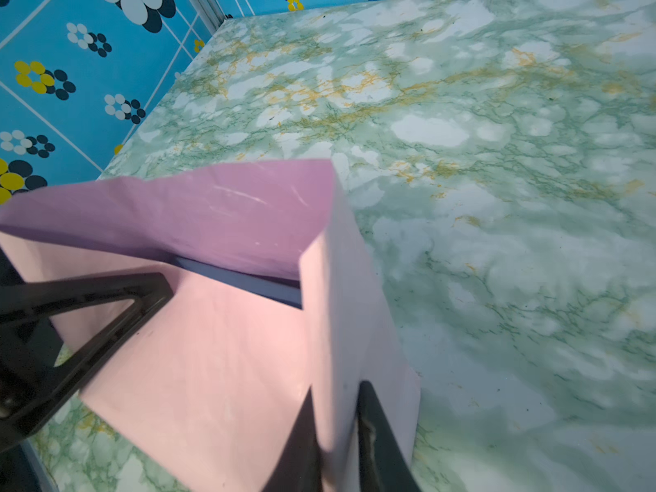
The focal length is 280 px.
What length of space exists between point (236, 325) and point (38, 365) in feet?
0.293

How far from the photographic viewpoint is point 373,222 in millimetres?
268

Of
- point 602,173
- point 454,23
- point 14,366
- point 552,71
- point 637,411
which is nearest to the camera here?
point 14,366

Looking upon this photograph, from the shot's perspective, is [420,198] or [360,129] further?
[360,129]

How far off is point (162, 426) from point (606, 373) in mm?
249

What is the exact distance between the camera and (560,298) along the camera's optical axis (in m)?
0.189

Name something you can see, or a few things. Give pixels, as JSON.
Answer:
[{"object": "box", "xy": [246, 284]}]

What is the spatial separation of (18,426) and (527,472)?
0.849ft

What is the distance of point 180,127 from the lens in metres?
0.486

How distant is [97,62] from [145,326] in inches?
25.14

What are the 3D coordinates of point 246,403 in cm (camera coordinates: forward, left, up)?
(12.2, 3.5, -6.4)

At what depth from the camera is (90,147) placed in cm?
56.3

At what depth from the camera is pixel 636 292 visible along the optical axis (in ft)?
0.570

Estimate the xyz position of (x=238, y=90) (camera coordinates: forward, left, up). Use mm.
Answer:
(468, 152, 250)

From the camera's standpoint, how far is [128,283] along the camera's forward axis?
0.135m

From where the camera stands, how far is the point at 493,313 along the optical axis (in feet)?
0.658

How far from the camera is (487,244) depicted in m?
0.221

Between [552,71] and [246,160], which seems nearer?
[552,71]
